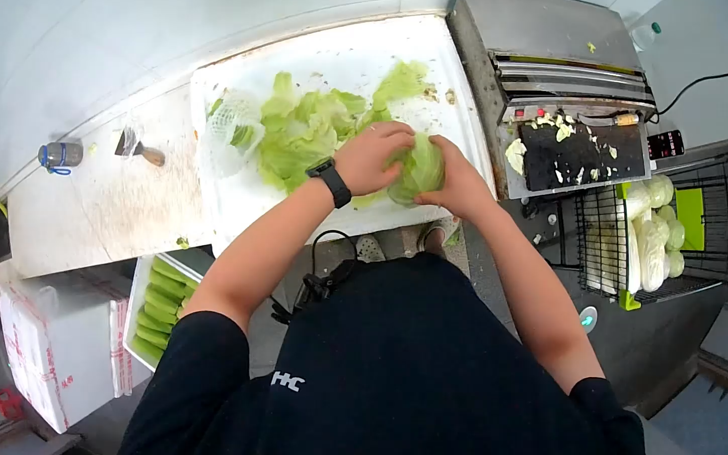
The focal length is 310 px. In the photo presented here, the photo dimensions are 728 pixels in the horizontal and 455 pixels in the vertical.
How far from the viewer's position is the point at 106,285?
1.02 metres

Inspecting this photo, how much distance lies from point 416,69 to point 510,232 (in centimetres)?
40.8

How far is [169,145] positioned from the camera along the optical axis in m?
0.66

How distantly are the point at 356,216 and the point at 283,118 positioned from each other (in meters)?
0.24

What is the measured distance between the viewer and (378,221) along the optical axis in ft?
1.94

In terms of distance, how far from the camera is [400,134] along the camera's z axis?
1.437ft

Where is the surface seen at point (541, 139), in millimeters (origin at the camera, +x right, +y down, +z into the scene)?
(345, -166, 507)

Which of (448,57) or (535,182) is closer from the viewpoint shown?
(535,182)

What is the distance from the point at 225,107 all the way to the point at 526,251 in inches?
22.80

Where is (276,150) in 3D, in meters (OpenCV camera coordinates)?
(-0.170, -0.151, 0.575)

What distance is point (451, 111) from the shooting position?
614 millimetres

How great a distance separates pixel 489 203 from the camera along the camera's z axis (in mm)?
416

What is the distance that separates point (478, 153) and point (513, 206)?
99.9 centimetres

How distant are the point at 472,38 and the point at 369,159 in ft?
1.14

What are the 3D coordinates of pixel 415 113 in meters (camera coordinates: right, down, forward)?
(0.110, -0.235, 0.604)

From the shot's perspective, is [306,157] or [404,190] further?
[306,157]

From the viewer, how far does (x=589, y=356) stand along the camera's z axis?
10.49 inches

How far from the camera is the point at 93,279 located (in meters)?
0.95

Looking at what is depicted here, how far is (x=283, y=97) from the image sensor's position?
0.59m

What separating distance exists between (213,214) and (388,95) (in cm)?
45.1
